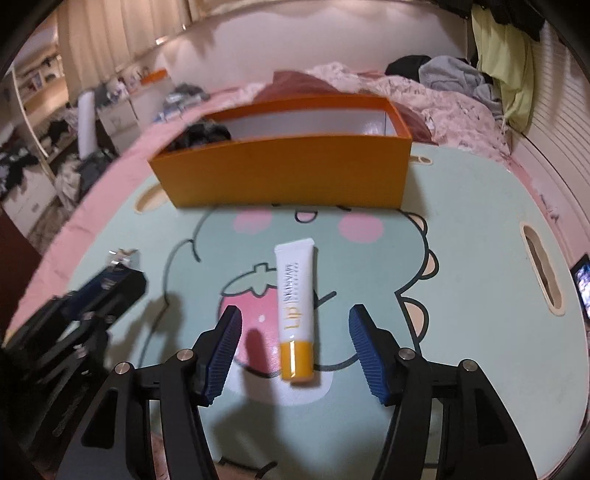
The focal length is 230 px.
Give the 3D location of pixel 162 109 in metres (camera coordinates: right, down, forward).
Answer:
(-0.856, -0.913, 1.063)

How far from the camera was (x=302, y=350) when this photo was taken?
109 millimetres

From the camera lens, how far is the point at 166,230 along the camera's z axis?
8.27 inches

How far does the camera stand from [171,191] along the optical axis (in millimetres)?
209

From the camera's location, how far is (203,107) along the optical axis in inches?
40.05

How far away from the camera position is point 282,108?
0.232 meters

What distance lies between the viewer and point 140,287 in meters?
0.115

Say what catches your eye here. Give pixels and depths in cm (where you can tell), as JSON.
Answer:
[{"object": "orange cap", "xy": [297, 361], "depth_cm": 10.6}, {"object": "orange box", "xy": [283, 170], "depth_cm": 16.7}, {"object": "phone", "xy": [582, 284]}]

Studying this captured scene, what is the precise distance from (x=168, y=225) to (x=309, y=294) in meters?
0.173

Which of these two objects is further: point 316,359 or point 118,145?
point 118,145

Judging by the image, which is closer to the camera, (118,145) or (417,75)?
(417,75)

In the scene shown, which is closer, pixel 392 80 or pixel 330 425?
pixel 330 425

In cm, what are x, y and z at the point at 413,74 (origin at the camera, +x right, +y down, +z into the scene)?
(54.8, -81.9, 70.4)

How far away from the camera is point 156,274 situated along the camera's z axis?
17.4 centimetres

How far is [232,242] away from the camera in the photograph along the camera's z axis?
0.182m

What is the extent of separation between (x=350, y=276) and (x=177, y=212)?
0.638 ft

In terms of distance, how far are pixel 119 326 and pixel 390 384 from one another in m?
0.201

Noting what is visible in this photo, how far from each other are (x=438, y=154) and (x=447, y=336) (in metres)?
0.229
